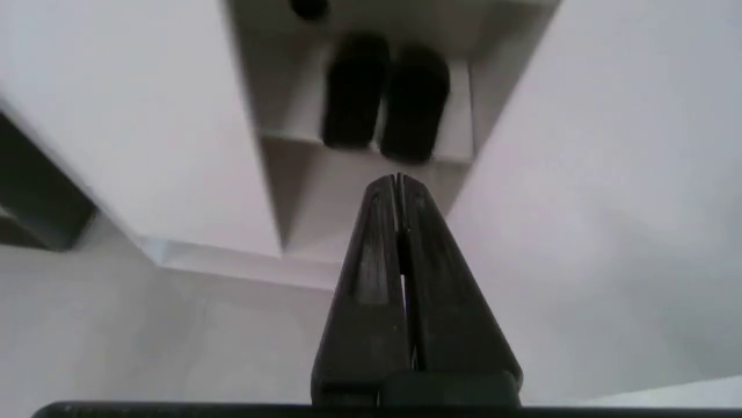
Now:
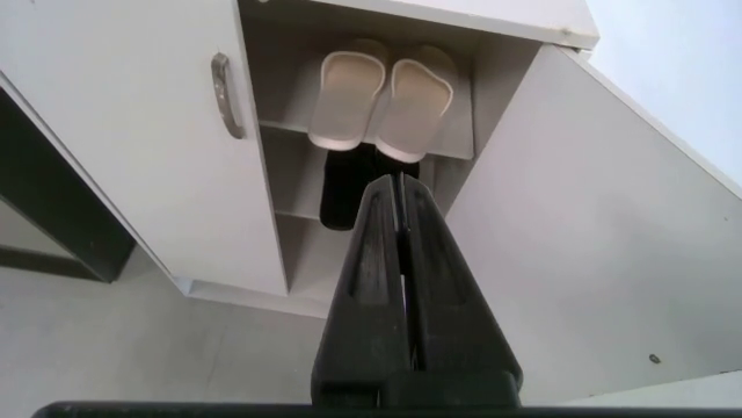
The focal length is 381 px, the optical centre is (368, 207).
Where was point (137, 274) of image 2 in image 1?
[96, 242]
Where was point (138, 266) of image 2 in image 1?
[98, 232]
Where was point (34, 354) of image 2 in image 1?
out of view
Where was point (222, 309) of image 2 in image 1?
[201, 280]
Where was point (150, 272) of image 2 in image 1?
[112, 239]
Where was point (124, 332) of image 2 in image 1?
[80, 310]
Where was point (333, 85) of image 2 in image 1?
out of view
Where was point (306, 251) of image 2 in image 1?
[302, 203]
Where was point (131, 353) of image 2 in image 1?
[87, 334]
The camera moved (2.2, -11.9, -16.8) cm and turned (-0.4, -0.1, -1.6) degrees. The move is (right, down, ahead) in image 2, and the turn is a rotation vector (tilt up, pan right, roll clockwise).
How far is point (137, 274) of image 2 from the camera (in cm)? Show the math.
Match in image 1: (96, 242)
Lens distortion: small
Without the rotation = (96, 242) rotated by (0.4, 0.1, 1.6) degrees = (96, 232)
Parallax in y = 232 - 274 = -42 px
Pixels from centre = 232 - 207 = 25 px
Depth = (focal length × move down - pixels from centre × move ahead) / parallax = (381 × (-11.9) - 25 × (-16.8)) / (-42) = (-4533.9 - (-420)) / (-42) = -4113.9 / (-42) = 97.9 cm
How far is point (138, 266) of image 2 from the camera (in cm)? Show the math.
Match in image 1: (98, 232)
Lens distortion: small
Without the rotation = (98, 232) rotated by (0.4, 0.1, 1.6) degrees = (99, 222)
Parallax in y = 222 - 266 = -44 px
Pixels from centre = 222 - 207 = 15 px
Depth = (focal length × move down - pixels from centre × move ahead) / parallax = (381 × (-11.9) - 15 × (-16.8)) / (-44) = (-4533.9 - (-252)) / (-44) = -4281.9 / (-44) = 97.3 cm
